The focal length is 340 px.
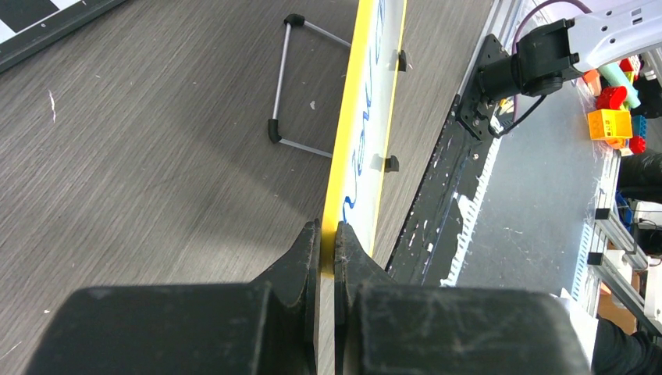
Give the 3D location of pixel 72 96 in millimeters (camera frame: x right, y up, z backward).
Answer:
(-212, 76, -273)

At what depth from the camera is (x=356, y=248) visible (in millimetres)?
108

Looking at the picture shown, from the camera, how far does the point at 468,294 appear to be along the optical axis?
0.034 m

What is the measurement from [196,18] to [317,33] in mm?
140

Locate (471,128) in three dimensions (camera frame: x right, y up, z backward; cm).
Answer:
(22.6, 9.8, -54.1)

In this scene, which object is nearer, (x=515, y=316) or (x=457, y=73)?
(x=515, y=316)

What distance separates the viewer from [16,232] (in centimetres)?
24.9

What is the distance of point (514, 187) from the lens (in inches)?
23.70

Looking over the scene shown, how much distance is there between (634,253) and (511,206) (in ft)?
1.600

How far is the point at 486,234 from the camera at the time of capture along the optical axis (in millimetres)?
547

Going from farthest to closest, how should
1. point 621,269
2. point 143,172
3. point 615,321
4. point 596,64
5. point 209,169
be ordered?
point 615,321 > point 621,269 > point 596,64 > point 209,169 > point 143,172

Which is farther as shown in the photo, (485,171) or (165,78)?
(485,171)

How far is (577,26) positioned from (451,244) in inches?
12.89

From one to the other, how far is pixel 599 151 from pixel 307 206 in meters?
0.803

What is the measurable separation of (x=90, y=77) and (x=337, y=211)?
27.3 cm

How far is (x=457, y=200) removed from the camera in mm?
516

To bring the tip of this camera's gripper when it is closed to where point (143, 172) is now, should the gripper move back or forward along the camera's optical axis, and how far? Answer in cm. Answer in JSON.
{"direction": "forward", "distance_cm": 14.7}

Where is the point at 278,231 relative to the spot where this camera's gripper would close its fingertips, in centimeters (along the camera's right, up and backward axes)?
(-5.3, -2.7, -21.0)

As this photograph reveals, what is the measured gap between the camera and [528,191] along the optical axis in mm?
623

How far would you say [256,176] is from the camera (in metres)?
0.352

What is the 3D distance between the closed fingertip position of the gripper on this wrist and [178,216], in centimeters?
21.1

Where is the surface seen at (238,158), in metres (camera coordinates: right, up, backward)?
(-0.093, 0.031, -0.342)

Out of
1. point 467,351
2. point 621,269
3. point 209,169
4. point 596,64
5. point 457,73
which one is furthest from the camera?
point 621,269

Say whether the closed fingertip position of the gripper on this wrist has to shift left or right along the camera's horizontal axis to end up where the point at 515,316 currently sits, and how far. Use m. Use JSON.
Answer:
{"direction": "right", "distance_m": 0.020}

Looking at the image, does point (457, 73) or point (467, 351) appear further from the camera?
point (457, 73)

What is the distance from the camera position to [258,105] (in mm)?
359
